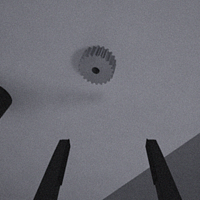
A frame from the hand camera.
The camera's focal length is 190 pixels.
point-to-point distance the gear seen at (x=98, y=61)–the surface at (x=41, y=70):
8.3 centimeters
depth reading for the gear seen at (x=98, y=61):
18.4 centimeters
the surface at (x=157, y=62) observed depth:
19.1 centimeters
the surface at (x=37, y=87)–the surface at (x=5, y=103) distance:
5.3 centimeters
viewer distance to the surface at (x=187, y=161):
159.1 centimeters
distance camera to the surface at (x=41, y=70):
23.2 centimeters
